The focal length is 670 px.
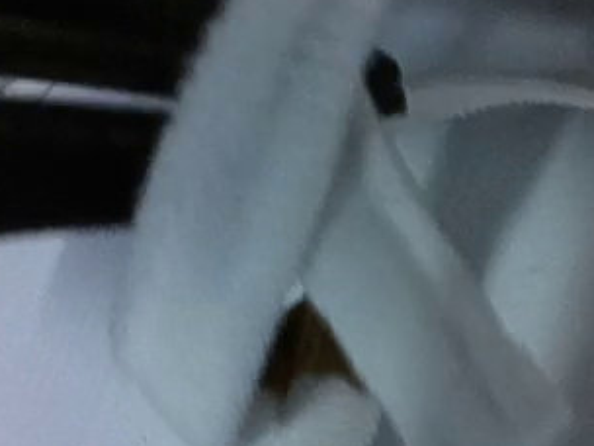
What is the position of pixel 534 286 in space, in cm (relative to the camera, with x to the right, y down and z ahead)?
(4.0, 1.1, 10.8)

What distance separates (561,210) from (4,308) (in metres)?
0.14

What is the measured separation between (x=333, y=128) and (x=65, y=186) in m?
0.03

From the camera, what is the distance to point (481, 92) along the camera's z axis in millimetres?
121

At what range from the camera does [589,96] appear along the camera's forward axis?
11.1 centimetres

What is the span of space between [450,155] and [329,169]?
0.06 m

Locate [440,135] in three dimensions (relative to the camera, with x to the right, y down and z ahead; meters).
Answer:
(0.027, -0.017, 0.125)

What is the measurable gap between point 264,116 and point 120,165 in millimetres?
14

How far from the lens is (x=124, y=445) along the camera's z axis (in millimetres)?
138

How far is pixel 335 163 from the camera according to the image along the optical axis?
66 millimetres

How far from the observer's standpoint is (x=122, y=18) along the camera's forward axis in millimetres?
52

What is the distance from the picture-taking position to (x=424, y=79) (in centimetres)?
12.9

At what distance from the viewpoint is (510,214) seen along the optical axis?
0.11 meters

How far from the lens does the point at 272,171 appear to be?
0.06 meters

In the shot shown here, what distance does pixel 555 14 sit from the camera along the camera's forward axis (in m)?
0.12

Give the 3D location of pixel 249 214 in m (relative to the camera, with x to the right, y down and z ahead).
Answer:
(-0.004, -0.001, 0.062)
